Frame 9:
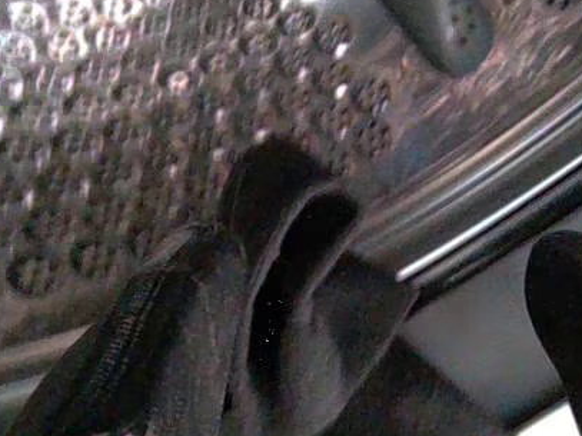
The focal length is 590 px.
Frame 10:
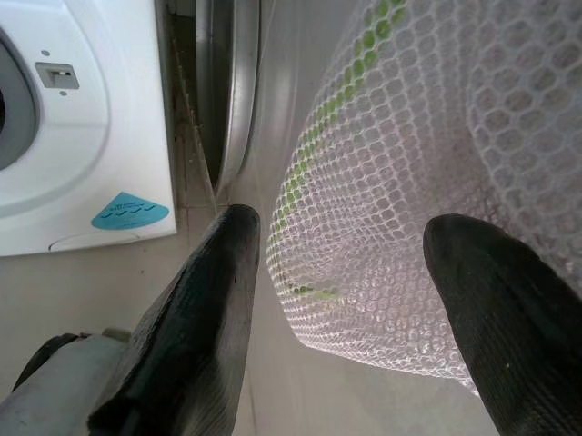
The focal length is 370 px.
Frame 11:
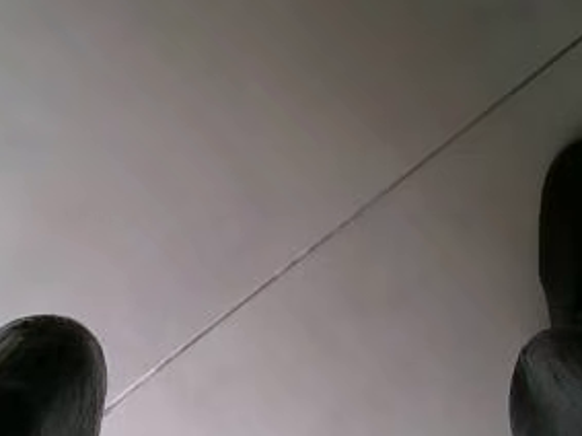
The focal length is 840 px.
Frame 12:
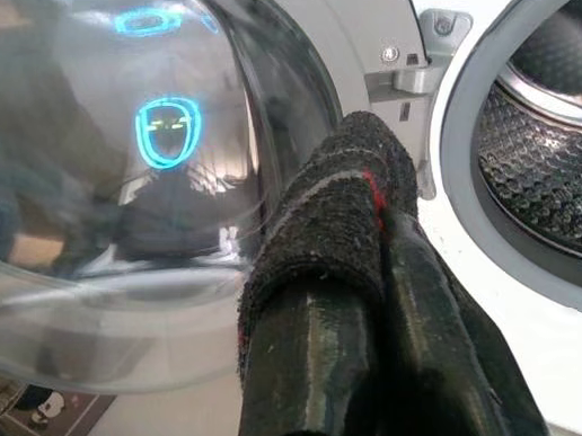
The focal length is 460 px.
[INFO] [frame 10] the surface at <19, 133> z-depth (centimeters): 34.8
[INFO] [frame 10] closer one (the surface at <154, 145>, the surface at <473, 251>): surface at <473, 251>
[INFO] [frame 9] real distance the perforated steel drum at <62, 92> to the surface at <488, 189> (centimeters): 22.4
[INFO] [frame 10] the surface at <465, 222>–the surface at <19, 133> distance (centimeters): 40.4
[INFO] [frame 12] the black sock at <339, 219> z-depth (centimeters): 6.3
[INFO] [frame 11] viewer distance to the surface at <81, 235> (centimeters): 66.8
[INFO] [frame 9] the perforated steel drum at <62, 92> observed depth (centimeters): 31.9
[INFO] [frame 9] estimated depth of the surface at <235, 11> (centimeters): 35.7
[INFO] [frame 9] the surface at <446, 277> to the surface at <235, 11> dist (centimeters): 22.0
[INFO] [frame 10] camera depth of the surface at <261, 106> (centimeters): 44.6
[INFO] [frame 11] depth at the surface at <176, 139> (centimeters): 64.5
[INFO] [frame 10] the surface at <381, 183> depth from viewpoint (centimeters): 15.0
